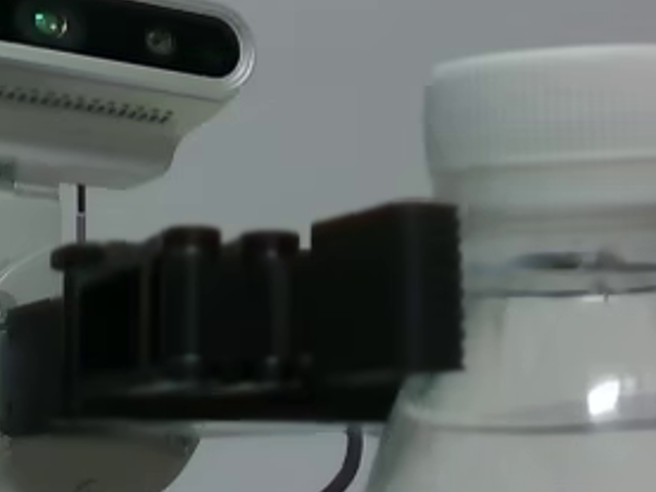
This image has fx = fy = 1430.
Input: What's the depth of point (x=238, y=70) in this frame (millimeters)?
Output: Its depth is about 342mm.
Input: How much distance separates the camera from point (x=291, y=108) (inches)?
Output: Close to 28.7in.
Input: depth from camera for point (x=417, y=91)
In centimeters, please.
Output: Maybe 73.9cm.
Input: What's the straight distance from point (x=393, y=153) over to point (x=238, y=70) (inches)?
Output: 15.8in
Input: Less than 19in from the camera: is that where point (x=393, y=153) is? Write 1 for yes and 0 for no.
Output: 0
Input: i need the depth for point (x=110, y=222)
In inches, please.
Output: Close to 28.4in.
